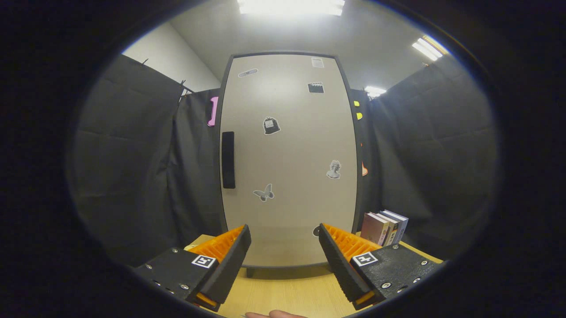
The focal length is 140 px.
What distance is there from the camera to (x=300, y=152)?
1.058ft

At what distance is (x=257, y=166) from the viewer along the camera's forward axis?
318mm

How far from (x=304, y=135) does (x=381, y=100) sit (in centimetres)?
99.2

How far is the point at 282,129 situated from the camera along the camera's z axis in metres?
0.32

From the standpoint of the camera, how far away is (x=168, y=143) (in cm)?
90.8

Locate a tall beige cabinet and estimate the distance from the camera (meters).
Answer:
(289,159), 0.322 meters

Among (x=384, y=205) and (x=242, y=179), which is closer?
(x=242, y=179)

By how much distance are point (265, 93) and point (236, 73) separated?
0.12 m

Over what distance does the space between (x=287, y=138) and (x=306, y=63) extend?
0.882 feet

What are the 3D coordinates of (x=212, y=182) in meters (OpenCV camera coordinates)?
(-0.550, 0.147, 0.960)

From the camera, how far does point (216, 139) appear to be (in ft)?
1.01

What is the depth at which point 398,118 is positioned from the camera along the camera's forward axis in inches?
28.28

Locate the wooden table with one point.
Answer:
(287, 293)

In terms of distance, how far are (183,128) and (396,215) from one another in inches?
59.54

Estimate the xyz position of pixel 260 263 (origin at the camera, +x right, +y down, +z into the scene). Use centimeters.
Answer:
(-7.7, 32.8, 32.1)

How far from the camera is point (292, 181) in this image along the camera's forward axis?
0.32m

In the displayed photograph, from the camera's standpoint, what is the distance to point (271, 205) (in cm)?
32.2

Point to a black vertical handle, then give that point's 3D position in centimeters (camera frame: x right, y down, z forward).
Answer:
[227,160], at (-13.3, -1.2, 30.8)
